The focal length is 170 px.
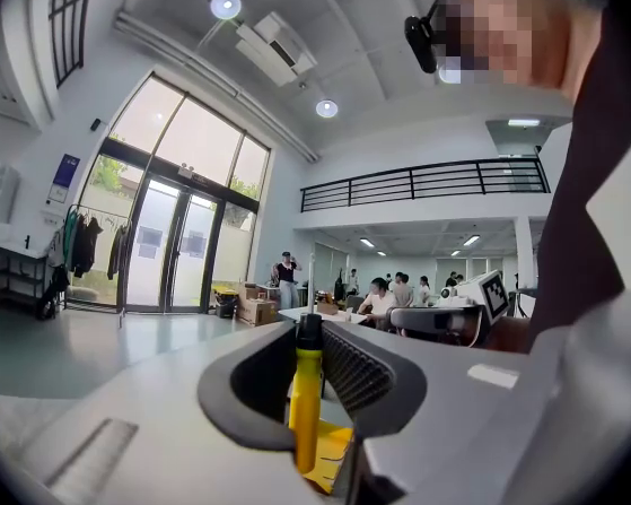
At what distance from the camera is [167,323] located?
81.88 inches

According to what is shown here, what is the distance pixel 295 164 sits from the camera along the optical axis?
4.755 metres

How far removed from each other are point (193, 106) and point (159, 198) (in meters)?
2.164

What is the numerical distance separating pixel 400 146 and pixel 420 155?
1.896 ft

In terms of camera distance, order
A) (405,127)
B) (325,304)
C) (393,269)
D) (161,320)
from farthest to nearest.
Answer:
(393,269)
(405,127)
(161,320)
(325,304)

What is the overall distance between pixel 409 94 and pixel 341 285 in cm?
664.3

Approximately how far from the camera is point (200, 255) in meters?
2.922

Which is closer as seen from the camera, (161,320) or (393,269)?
(161,320)

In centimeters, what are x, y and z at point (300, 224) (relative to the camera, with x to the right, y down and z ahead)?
(-40.5, -78.0, 462.6)

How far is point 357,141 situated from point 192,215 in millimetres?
4573

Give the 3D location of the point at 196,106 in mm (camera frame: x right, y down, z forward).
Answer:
(-2531, -3090, 2392)

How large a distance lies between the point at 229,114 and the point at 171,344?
14.936 ft

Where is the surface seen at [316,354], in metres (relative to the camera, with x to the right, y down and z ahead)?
(0.001, 0.073, 0.113)

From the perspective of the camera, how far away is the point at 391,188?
359.5 centimetres

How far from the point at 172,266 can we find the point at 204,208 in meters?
1.278

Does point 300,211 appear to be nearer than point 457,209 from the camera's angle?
No

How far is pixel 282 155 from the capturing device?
4325mm

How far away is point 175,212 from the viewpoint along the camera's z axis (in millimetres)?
2456

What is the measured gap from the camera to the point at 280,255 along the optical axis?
4.371 metres

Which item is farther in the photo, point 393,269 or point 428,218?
point 393,269

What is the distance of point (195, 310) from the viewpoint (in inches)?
111.56

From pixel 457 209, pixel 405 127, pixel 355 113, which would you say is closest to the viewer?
pixel 457 209

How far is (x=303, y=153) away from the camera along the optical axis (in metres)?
4.661
